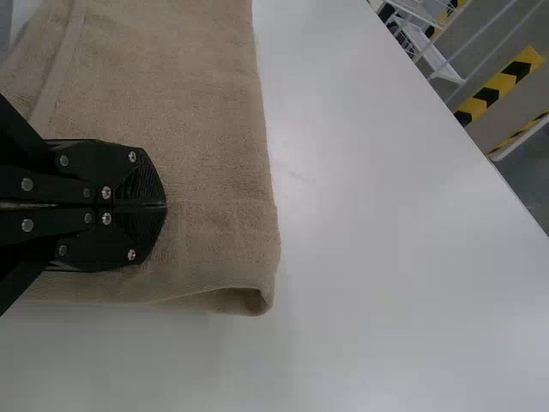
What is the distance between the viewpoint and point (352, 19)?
0.622 m

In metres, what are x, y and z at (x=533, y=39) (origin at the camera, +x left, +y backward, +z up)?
(-1.371, -1.799, 0.887)

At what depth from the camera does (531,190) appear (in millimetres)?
2944

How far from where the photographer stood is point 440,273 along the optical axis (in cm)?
31.8

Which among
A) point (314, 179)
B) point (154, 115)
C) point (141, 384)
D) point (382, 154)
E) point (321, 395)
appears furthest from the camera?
point (382, 154)

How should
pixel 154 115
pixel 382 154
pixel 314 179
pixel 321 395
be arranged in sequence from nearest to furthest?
1. pixel 321 395
2. pixel 154 115
3. pixel 314 179
4. pixel 382 154

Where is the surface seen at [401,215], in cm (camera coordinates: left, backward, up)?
(-12.4, -34.2, -1.2)

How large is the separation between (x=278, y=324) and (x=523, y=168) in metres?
3.785

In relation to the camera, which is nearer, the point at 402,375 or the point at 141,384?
the point at 141,384

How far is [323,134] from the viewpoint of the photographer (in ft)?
1.191

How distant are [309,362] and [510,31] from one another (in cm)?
231.5

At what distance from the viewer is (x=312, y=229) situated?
10.85 inches

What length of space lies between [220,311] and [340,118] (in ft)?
0.917

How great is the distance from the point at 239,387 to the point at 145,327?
0.060m

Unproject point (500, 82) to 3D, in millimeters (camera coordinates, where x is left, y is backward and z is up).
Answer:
(-1291, -1944, 706)

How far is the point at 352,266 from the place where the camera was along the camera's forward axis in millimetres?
272

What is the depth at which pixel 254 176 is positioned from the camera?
0.247 metres

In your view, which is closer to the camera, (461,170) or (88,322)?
(88,322)

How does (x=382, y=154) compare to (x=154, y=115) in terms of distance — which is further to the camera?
(x=382, y=154)

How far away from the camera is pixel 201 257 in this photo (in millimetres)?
197

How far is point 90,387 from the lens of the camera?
0.156 m

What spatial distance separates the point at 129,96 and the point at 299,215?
16.0 cm

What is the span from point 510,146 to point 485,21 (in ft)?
3.742
